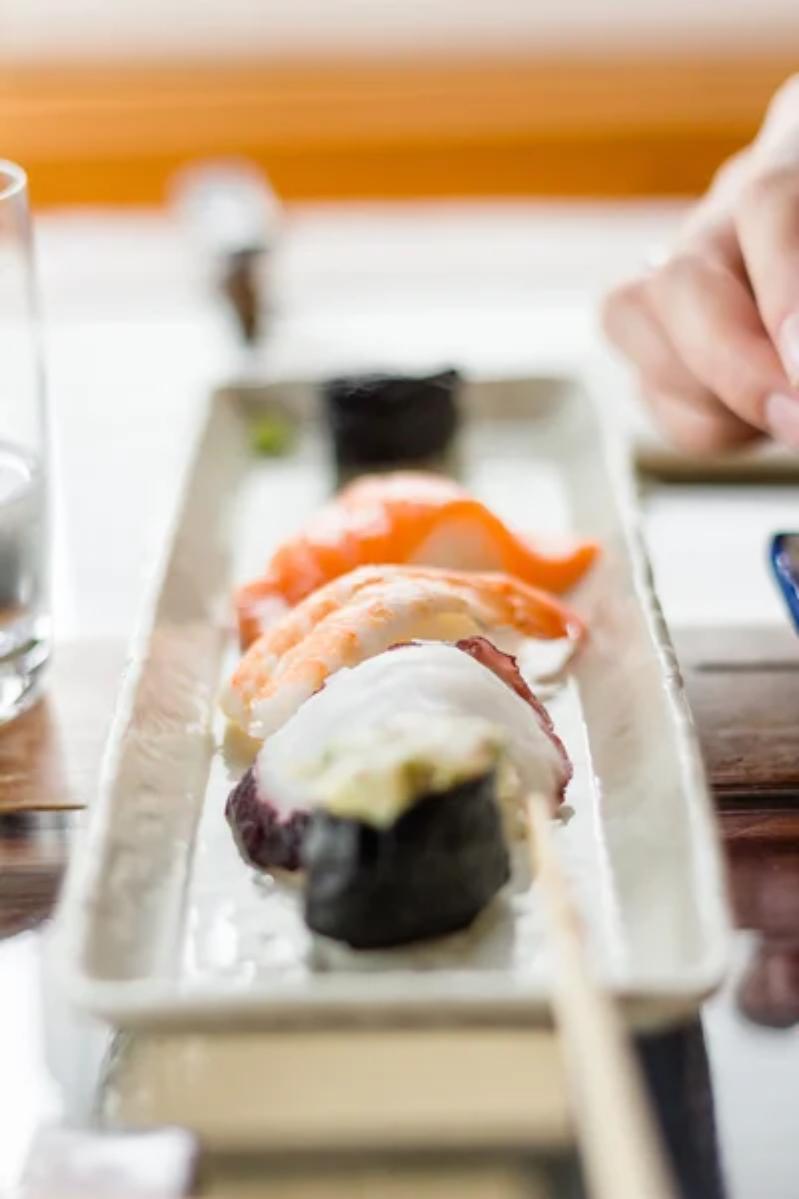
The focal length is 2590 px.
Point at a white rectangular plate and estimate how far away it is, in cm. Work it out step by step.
Position in the image: (180, 764)
Edge pixels: (60, 926), (666, 632)
Apparent size = √((666 − 60)² + (926 − 632)²) = 674 px
Actual size ≈ 12.8 cm
Depth = focal length × actual size / apparent size = 2590 × 12.8 / 674 = 49.2 cm
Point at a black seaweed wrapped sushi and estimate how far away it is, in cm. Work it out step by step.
Position in the image: (406, 834)
Edge pixels: (346, 942), (470, 720)
Apparent size = √((470 − 346)² + (942 − 720)²) = 254 px
Actual size ≈ 4.4 cm
Depth = focal length × actual size / apparent size = 2590 × 4.4 / 254 = 44.9 cm
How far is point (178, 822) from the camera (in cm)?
50.3
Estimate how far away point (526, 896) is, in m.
0.474
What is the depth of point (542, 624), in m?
0.579
